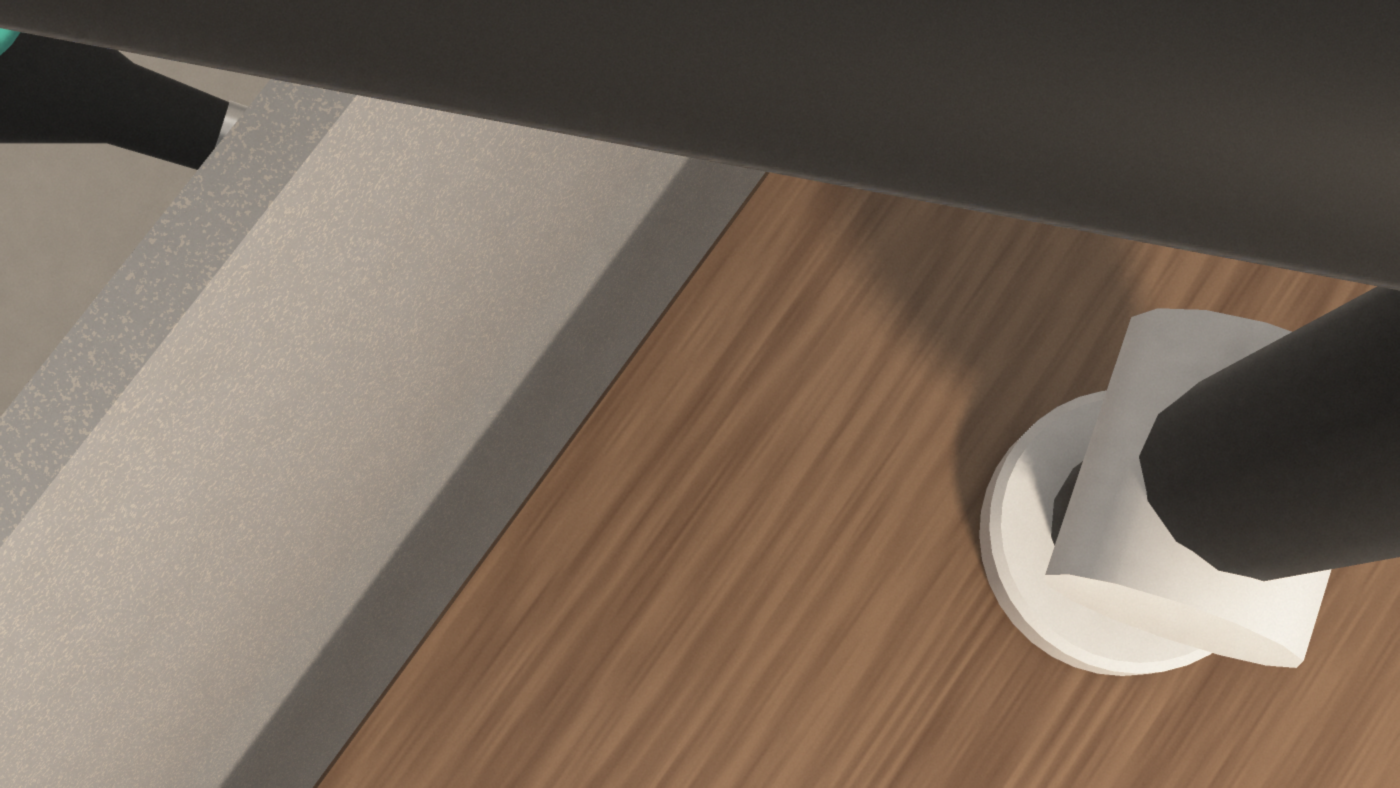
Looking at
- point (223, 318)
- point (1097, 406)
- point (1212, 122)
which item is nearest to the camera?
point (1212, 122)

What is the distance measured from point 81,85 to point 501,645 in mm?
275

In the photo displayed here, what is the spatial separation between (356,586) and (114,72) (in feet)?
0.782

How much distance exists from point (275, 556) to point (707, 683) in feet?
0.645

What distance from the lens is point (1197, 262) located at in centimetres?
75.9

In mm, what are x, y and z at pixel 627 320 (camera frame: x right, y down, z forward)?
(-38, -39, 927)

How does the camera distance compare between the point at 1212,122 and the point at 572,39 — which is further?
the point at 572,39

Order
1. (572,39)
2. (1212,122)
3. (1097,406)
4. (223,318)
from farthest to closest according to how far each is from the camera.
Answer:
1. (1097,406)
2. (223,318)
3. (572,39)
4. (1212,122)

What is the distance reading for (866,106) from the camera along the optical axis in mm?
265

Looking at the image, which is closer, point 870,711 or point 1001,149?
point 1001,149

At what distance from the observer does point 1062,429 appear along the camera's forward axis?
71.0 centimetres

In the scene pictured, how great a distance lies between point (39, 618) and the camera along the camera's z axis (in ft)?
1.513

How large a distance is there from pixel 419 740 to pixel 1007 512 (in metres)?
0.257

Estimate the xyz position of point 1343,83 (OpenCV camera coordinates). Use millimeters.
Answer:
(87, -42, 237)

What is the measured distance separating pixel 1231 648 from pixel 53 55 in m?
0.462

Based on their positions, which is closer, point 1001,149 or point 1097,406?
point 1001,149

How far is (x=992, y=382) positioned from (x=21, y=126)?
1.307 ft

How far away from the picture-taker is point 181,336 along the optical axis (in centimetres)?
43.0

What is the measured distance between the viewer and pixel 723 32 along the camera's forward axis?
0.267 metres

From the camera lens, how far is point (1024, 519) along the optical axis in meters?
0.703

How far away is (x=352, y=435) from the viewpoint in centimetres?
61.1

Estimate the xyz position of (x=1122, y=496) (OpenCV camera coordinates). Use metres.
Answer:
(0.136, 0.033, 0.565)

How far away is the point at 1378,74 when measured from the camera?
23.5cm
